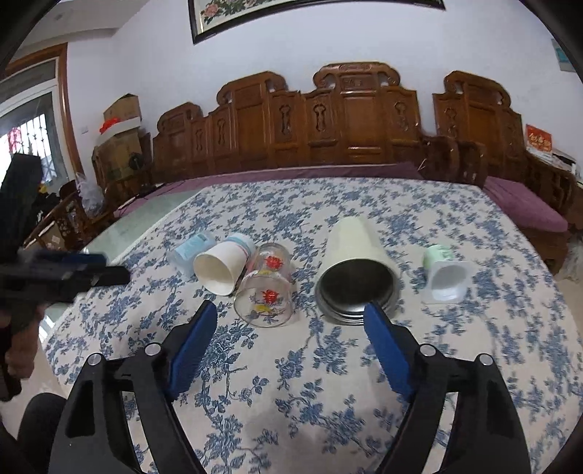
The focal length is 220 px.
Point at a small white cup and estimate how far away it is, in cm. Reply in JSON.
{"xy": [217, 267], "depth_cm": 29.6}
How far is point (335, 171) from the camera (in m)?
1.08
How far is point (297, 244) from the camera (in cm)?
39.7
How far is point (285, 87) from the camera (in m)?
1.17
